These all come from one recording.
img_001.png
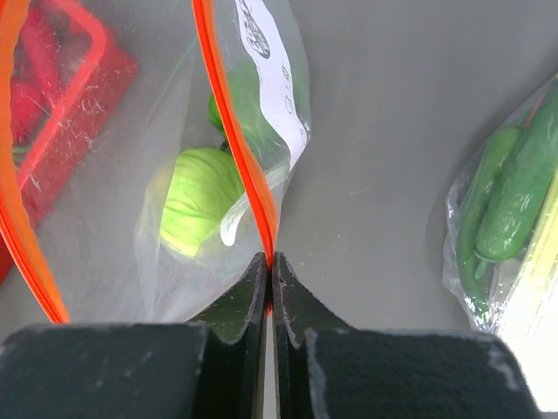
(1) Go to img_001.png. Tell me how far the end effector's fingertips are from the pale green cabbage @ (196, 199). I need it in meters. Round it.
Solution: around 0.15 metres
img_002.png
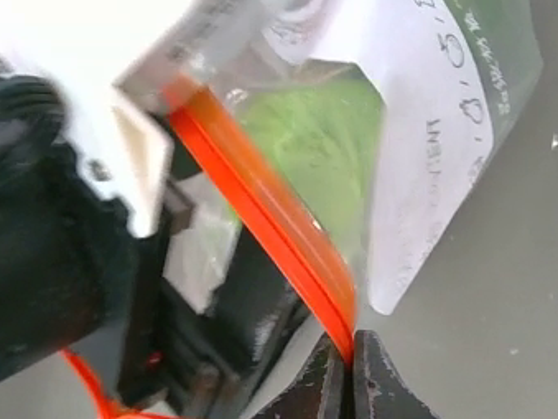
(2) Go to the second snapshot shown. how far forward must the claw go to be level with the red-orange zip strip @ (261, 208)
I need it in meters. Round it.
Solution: around 0.01 metres
